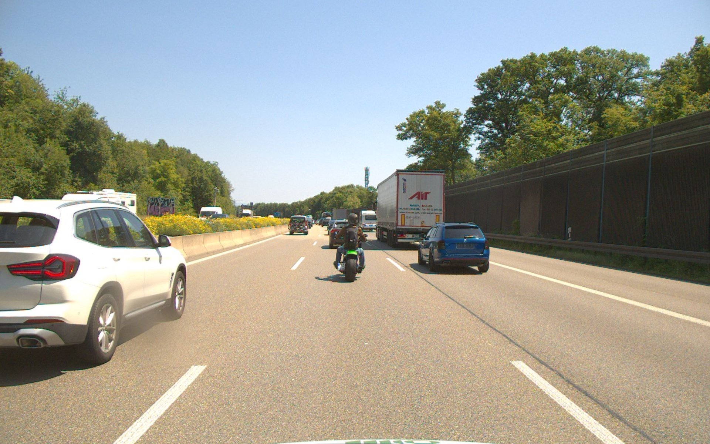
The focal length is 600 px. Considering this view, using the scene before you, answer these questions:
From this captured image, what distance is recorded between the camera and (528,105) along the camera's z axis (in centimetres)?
7858

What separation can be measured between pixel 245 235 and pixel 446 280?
24.1m

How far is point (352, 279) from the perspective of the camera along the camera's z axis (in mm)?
14378

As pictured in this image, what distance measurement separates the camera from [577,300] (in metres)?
11.9

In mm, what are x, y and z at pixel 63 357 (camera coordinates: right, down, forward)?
(-2657, 1187, 5330)

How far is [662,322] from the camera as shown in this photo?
9396mm

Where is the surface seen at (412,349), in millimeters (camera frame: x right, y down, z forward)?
(629, 1520, 7264)

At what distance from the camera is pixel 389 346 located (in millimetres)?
7261

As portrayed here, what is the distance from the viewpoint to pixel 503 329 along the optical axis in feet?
28.4

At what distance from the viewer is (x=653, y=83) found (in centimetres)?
6976

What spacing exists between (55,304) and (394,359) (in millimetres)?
3457

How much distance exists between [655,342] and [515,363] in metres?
2.41

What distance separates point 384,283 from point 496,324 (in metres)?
5.91

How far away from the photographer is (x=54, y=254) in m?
5.36

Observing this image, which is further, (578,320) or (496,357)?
(578,320)

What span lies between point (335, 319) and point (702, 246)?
50.8 ft

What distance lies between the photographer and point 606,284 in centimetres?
1497

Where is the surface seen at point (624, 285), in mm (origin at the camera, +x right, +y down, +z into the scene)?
(6588, 1586, 14897)

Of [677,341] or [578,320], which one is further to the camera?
[578,320]

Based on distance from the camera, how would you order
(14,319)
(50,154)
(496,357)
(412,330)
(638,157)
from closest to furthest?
(14,319) < (496,357) < (412,330) < (638,157) < (50,154)

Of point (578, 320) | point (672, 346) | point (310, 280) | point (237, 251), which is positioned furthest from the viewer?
point (237, 251)

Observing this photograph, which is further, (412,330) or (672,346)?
(412,330)

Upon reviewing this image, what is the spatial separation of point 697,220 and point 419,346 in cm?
1618
